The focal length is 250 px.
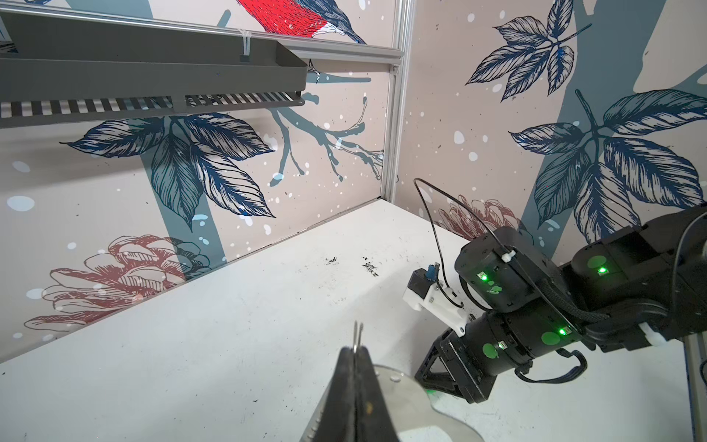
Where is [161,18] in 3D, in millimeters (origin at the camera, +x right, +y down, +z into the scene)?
(-304, -294, 397)

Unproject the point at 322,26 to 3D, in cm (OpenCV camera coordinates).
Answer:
(-6.8, -40.6, 57.2)

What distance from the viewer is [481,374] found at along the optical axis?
285mm

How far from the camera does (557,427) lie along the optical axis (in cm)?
32.3

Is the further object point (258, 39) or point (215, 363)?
point (258, 39)

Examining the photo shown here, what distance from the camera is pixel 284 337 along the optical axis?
1.374 ft

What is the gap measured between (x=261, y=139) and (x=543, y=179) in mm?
645

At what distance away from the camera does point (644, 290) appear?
19.9 cm

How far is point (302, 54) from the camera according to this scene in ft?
1.73

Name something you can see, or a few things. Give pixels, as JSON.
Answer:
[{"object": "keyring", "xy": [405, 385]}, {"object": "thin metal ring", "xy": [358, 332]}]

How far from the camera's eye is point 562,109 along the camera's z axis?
49.9 cm

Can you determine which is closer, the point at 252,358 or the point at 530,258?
the point at 530,258

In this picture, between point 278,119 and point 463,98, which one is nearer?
point 278,119

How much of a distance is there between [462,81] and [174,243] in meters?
0.75

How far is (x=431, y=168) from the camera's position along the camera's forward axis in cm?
77.0

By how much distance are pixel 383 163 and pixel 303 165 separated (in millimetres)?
318

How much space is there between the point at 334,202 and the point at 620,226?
0.66 meters

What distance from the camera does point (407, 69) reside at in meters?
0.73
